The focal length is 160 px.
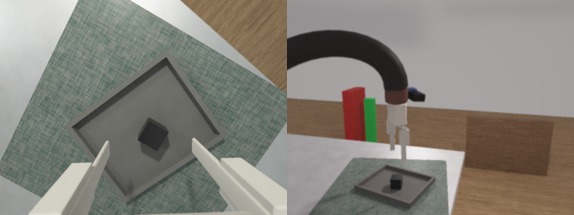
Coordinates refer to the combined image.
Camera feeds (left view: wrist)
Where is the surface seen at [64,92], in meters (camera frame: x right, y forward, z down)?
(-0.131, 0.270, -0.024)

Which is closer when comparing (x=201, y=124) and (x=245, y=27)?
(x=201, y=124)

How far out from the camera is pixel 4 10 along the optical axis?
0.839 ft

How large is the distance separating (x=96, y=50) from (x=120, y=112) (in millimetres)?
107

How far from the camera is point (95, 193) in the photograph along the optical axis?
29.0 centimetres

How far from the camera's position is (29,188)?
290 millimetres

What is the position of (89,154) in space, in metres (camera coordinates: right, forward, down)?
(-0.088, 0.265, 0.077)

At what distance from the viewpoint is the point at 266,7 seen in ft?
3.579

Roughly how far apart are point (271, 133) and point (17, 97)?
0.427 m

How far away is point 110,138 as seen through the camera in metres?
0.275

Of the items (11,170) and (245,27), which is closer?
(11,170)

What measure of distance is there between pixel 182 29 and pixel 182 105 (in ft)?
0.392

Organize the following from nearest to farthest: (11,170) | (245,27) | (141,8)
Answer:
(141,8)
(11,170)
(245,27)

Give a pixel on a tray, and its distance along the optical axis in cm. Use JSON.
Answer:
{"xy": [129, 116], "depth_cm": 27.0}

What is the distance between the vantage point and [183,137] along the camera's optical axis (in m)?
0.274

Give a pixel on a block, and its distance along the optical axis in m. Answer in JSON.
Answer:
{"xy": [153, 134], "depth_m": 0.239}

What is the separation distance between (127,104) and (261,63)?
122.9 centimetres

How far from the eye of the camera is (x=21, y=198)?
29.3 cm

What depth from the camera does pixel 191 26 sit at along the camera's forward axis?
0.257 m
